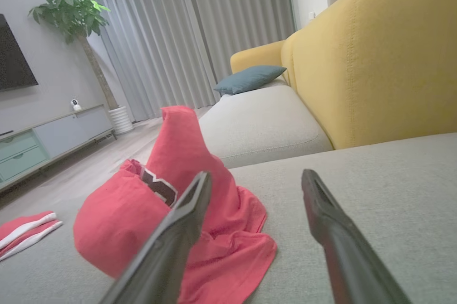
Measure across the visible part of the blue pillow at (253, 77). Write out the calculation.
Actual span ~ 52.9 cm
Opposite edges: (219, 91), (281, 66)
Apparent span = sqrt((281 - 219)**2 + (91 - 66)**2) = 67 px
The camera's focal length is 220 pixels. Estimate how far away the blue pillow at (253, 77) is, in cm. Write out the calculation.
Distance = focal length * actual span / apparent span = 220 * 52.9 / 67 = 173.7 cm
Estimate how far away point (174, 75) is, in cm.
373.9
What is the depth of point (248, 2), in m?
3.241
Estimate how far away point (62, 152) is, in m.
2.234
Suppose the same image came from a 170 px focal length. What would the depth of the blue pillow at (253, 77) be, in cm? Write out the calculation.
Distance = focal length * actual span / apparent span = 170 * 52.9 / 67 = 134.2 cm
